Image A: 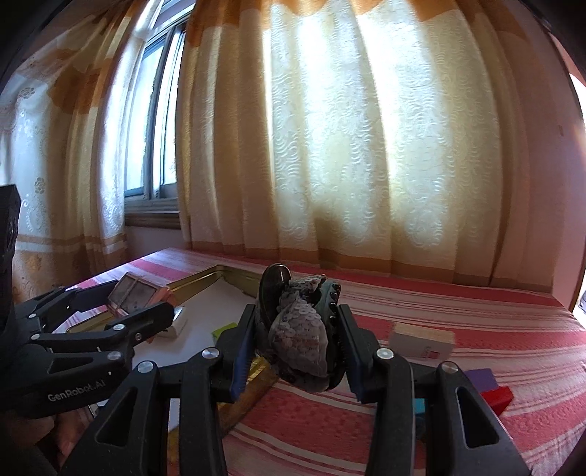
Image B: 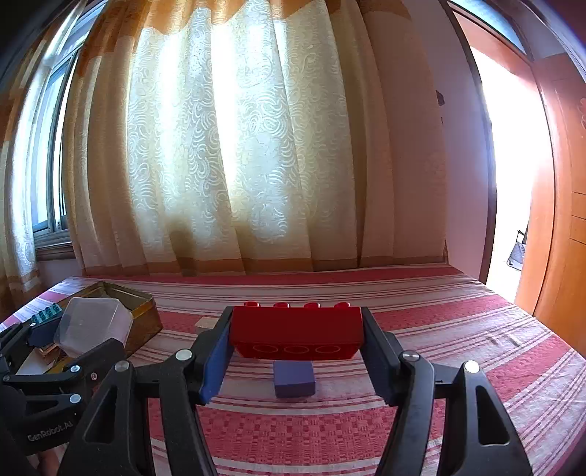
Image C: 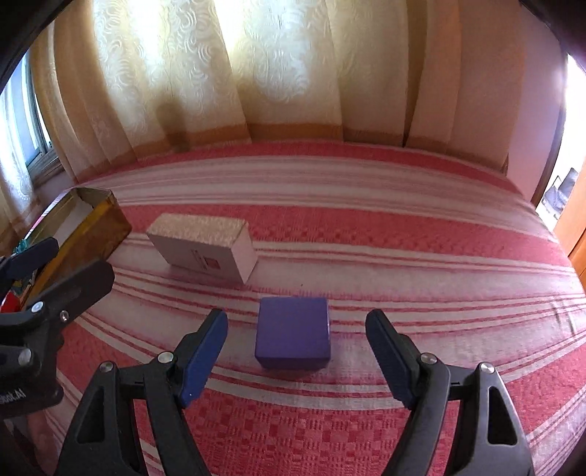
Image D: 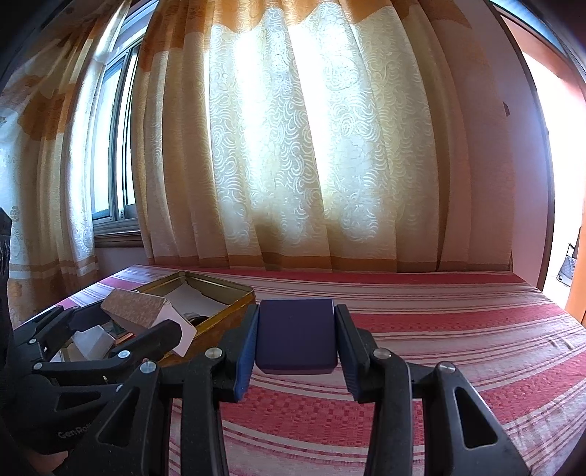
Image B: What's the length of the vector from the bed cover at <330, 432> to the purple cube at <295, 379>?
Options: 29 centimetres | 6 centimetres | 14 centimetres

6 centimetres

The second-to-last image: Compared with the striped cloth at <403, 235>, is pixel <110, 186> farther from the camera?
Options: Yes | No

Yes

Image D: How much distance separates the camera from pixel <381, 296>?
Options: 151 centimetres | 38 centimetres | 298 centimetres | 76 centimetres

38 centimetres

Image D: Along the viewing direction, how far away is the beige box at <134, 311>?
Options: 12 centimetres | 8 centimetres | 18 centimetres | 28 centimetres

12 centimetres

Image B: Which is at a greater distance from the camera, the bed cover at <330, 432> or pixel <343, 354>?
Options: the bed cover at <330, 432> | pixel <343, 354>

the bed cover at <330, 432>

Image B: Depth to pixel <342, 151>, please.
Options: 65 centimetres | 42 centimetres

42 centimetres

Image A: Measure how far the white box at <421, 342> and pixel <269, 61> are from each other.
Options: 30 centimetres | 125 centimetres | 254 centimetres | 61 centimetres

61 centimetres

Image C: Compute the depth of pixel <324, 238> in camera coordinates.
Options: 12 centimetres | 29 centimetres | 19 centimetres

19 centimetres

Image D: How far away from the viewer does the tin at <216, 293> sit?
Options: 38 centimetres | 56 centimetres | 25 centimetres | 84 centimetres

38 centimetres

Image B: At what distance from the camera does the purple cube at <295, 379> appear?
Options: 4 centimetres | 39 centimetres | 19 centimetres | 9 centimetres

19 centimetres

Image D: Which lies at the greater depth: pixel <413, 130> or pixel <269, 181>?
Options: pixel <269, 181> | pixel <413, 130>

pixel <269, 181>

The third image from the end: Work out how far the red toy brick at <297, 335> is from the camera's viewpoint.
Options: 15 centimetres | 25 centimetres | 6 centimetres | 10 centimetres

10 centimetres

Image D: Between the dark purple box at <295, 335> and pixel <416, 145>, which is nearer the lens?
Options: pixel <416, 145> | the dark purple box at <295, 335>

the dark purple box at <295, 335>

